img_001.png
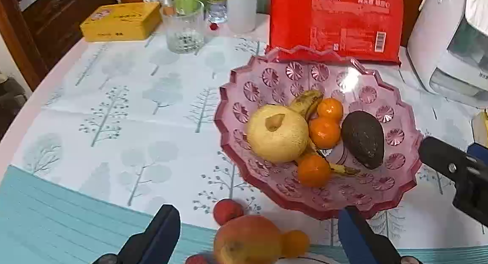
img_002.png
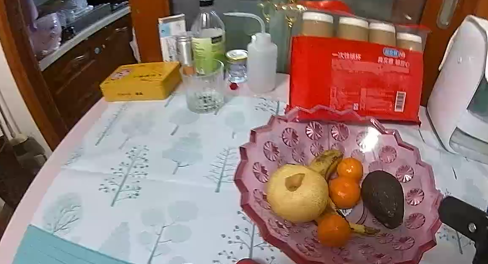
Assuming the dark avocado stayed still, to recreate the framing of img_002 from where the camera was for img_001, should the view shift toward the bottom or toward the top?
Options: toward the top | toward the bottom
toward the top
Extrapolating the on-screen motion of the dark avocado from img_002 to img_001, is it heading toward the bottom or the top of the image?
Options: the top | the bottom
the top
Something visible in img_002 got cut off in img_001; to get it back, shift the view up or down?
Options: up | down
up
